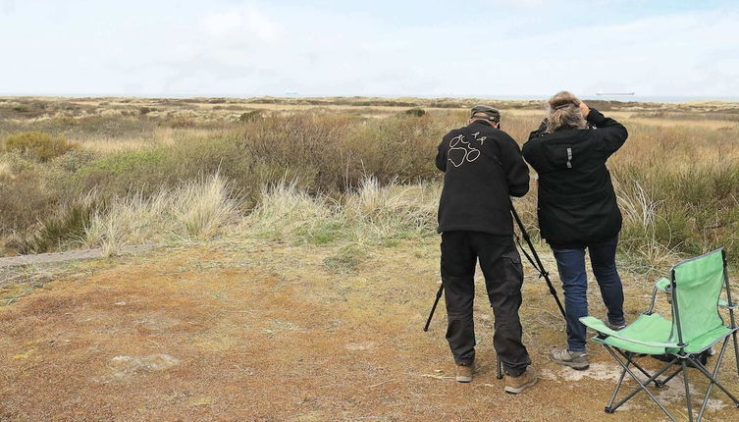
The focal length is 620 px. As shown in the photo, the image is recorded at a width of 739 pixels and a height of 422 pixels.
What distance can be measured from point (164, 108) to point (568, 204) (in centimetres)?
6148

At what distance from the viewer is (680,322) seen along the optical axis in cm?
327

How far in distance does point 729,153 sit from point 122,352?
11105 millimetres

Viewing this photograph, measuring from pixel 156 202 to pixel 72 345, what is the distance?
520 centimetres

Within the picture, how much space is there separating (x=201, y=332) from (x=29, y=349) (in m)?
1.23

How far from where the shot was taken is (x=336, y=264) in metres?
6.95

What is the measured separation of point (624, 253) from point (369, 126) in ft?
27.8

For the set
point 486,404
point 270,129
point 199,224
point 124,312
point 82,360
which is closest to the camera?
point 486,404

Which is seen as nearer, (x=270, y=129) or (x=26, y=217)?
(x=26, y=217)

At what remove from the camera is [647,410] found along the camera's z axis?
360cm

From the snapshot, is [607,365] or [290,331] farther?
[290,331]

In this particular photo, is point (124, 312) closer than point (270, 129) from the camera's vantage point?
Yes

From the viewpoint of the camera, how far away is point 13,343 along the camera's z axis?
469 centimetres

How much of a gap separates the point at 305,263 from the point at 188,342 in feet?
7.85

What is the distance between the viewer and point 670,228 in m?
7.15

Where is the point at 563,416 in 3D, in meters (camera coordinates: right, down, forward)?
(1.11, 1.17, 3.54)

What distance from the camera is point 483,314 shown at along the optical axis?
5.41m

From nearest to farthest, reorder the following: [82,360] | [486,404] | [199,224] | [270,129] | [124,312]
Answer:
[486,404] → [82,360] → [124,312] → [199,224] → [270,129]

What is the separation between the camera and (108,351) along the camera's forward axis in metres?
4.51

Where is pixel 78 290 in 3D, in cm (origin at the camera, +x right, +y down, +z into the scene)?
(-279, 77, 596)

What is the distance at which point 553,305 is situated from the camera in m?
5.63

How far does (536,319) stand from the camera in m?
5.28

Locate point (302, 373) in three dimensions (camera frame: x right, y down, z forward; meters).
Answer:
(-0.45, 1.10, 4.21)
